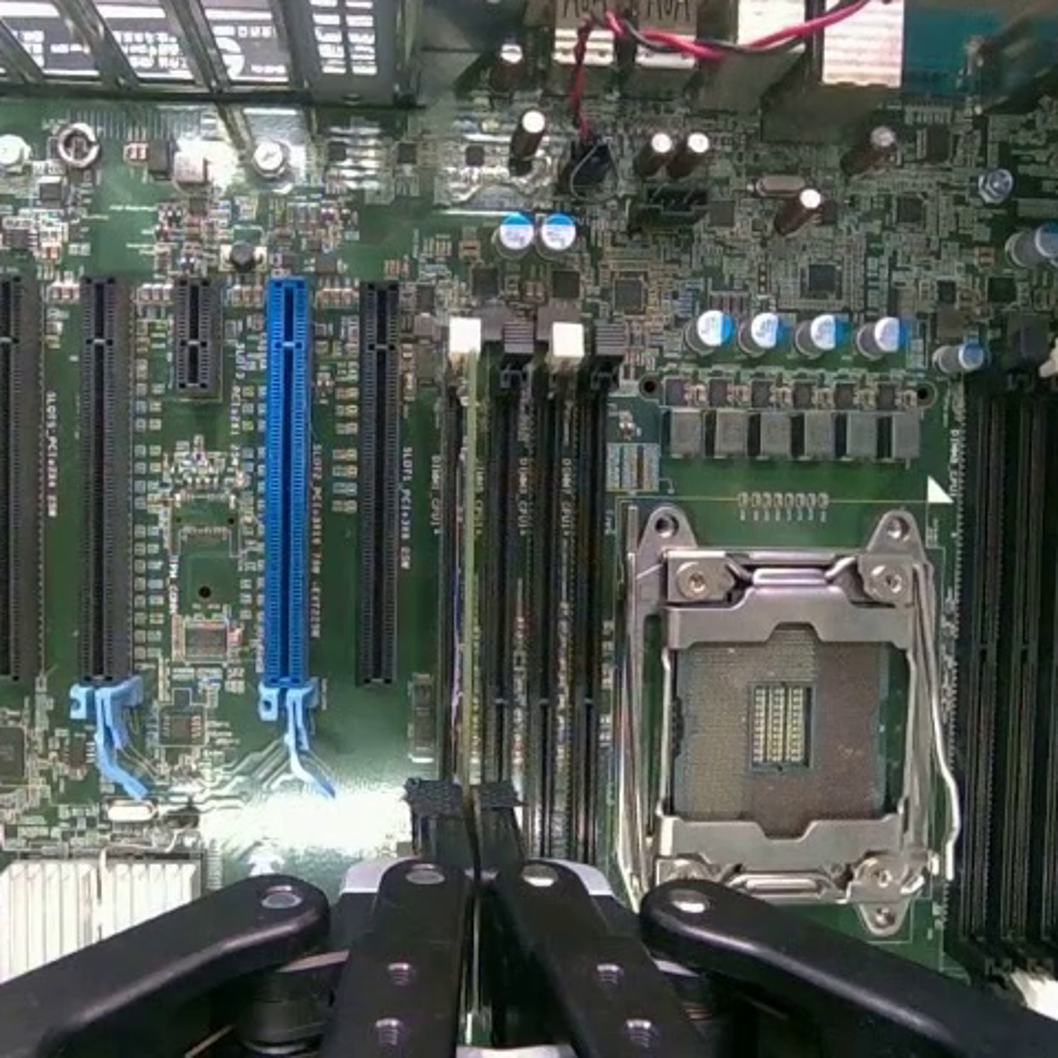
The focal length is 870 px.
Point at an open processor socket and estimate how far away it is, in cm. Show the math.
Location: (781, 704)
Opposite edges: (622, 715), (942, 724)
Span in the image = sqrt((942 - 622)^2 + (724 - 715)^2) = 320 px
True span ≈ 7.6 cm
Depth = focal length * true span / span in the image = 870 * 7.6 / 320 = 20.7 cm
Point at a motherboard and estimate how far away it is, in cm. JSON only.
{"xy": [210, 441], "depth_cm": 20.0}
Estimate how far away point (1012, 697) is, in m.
0.205
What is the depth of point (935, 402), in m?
0.207
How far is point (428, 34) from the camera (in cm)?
19.0
